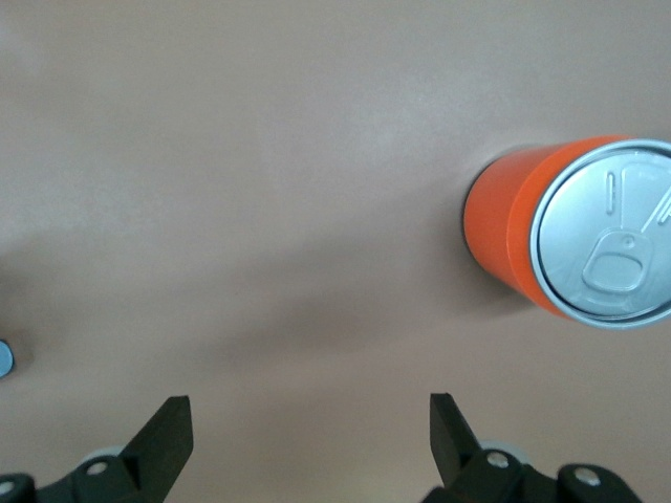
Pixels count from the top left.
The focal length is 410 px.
Which is closer: the point at x=480, y=72, the point at x=284, y=391? -> point at x=480, y=72
what is distance of the point at x=374, y=318 to the camera
I need it in cm. No need to be exact. Just the number. -> 58
How far from the camera would you say the point at x=27, y=66 is? I need it in cm. No need to be exact. Just the number. -> 54
Work out how far the point at x=552, y=48 is from the camera's viewpoint. I need it in cm. No need to be exact. Just the number. -> 50
Estimate how far the point at x=449, y=469 lies from the point at x=284, y=391 in the physical scene. I need it in cm. No need to be exact. Just the number. -> 51
The point at x=623, y=22 or the point at x=449, y=469: which one is nearer the camera? -> point at x=449, y=469
